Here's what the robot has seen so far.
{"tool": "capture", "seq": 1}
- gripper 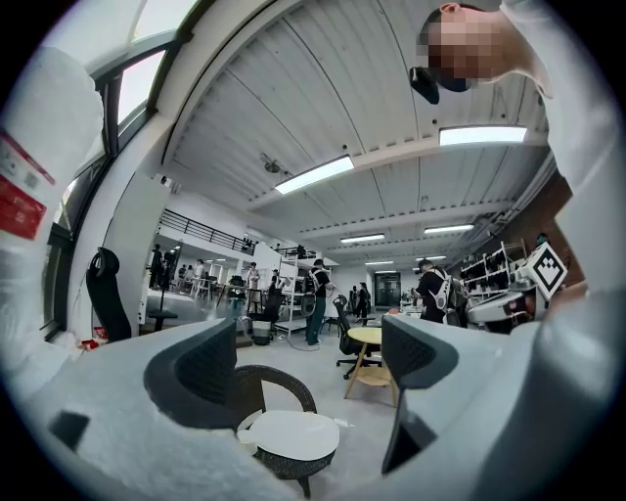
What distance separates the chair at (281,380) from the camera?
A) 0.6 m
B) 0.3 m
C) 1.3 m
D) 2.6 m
A

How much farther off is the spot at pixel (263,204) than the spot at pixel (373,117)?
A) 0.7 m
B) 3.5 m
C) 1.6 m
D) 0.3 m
C

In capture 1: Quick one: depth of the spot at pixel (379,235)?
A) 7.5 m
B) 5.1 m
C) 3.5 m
C

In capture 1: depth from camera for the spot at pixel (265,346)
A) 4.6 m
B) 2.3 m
B

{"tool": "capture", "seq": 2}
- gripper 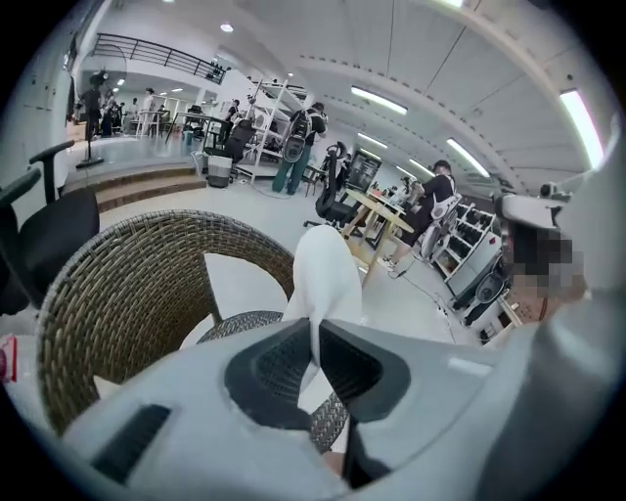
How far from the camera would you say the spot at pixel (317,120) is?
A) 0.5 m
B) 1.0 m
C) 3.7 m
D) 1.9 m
D

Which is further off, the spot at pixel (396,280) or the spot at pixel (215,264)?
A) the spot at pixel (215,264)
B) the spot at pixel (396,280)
B

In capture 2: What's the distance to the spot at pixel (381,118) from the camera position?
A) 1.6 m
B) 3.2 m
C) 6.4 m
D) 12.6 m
B

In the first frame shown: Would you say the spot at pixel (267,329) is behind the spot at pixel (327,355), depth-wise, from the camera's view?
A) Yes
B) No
A

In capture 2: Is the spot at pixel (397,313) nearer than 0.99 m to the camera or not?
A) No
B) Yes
A

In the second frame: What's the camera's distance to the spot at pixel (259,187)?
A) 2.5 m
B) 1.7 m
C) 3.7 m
A

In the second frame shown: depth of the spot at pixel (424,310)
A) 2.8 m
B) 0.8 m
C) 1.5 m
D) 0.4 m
C

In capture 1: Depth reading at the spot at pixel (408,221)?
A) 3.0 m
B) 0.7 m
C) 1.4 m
A

